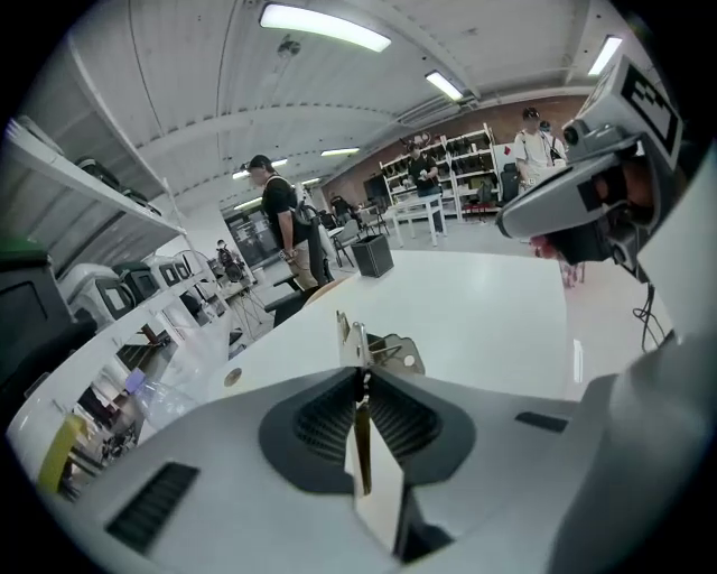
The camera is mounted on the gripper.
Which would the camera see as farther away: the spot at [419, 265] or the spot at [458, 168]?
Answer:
The spot at [458, 168]
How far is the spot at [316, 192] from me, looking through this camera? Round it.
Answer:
16 feet
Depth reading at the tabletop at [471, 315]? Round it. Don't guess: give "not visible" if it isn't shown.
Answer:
1 foot
